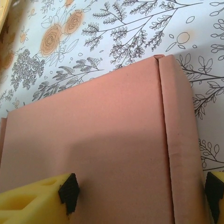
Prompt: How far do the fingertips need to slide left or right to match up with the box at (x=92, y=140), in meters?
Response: 0.03 m left

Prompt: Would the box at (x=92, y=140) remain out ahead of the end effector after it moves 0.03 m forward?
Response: no

